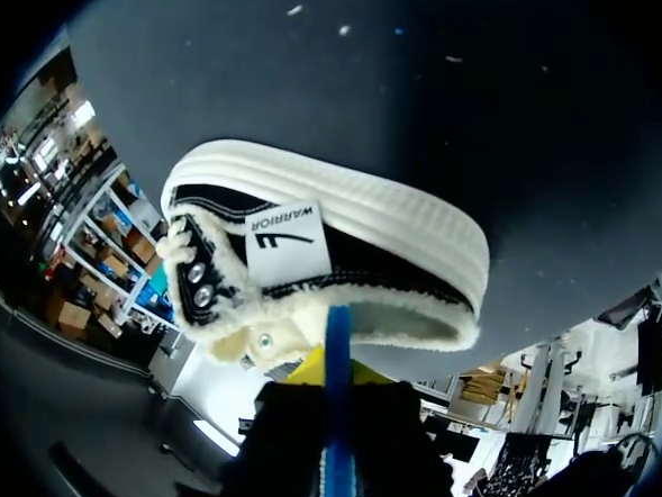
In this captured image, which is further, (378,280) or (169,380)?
(169,380)

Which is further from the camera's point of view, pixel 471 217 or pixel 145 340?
pixel 145 340

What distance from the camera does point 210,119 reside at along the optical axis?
0.13 meters

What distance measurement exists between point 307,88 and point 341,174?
45mm

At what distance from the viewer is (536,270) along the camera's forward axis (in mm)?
93

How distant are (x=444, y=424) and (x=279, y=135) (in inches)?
126.54

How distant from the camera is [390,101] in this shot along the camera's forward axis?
7.7 cm

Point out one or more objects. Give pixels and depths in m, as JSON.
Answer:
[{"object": "insole", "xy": [338, 341], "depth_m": 0.090}, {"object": "shoe", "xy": [353, 245], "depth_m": 0.097}]

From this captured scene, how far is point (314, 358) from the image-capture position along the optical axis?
91 millimetres

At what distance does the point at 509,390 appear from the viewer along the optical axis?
6.534 feet

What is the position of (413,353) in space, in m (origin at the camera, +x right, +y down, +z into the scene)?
(0.126, 0.159, 0.320)

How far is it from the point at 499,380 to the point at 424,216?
9.630 feet

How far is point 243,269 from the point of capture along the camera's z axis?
0.10m

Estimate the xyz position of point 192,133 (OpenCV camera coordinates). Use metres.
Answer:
(-0.110, -0.095, 0.150)

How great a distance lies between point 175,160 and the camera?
199 mm

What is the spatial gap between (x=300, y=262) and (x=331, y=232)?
0.060ft

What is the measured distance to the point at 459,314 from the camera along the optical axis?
0.283 feet

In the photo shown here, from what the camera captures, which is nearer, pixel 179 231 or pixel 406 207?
pixel 406 207
